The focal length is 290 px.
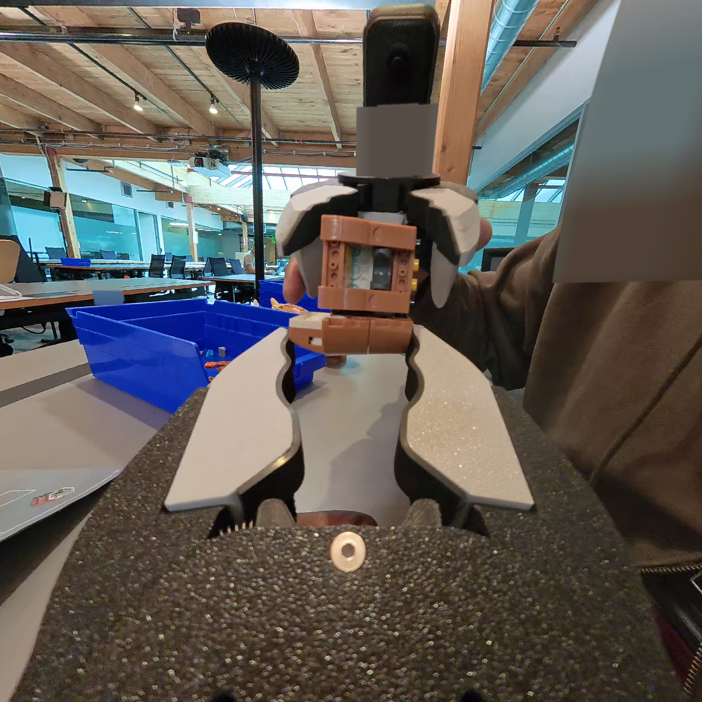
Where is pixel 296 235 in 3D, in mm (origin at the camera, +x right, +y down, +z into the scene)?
(-24, -52, 131)

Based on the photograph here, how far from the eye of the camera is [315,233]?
14.6 cm

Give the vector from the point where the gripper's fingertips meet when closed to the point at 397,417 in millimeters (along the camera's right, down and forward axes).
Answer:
(60, 94, 232)

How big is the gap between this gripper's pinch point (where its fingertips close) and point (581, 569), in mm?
112

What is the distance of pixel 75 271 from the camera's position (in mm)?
4521

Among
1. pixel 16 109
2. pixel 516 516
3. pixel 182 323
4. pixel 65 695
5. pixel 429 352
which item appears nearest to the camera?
pixel 65 695

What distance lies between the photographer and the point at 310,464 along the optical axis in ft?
0.909

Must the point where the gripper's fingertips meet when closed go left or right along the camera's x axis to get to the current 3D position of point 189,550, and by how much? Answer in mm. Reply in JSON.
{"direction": "left", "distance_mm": 29}

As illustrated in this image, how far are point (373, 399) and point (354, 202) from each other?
29.5 cm

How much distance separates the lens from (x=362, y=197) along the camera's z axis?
0.192 m

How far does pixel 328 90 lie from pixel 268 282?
457.1cm

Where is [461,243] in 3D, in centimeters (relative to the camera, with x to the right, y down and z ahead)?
(4.4, -4.3, 11.8)

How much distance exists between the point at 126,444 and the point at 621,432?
445mm

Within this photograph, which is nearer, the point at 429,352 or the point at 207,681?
the point at 207,681

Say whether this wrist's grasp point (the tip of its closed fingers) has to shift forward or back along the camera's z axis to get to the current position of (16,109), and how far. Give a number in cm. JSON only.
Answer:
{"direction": "forward", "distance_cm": 456.3}

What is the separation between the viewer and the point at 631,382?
0.799 feet

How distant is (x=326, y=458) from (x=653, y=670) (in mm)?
262

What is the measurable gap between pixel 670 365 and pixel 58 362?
29.97 inches

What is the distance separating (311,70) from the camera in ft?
12.297

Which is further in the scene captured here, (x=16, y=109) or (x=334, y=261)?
(x=16, y=109)

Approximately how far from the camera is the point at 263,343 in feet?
0.371

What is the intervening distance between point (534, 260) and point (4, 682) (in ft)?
1.582

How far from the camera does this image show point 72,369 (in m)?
0.459

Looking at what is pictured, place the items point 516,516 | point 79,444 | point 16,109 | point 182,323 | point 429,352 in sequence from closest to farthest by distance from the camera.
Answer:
point 516,516 → point 429,352 → point 79,444 → point 182,323 → point 16,109

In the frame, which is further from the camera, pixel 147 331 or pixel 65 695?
pixel 147 331

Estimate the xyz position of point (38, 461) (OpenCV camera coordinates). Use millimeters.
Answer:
(-273, 97, 257)

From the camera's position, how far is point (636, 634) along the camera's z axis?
0.044 meters
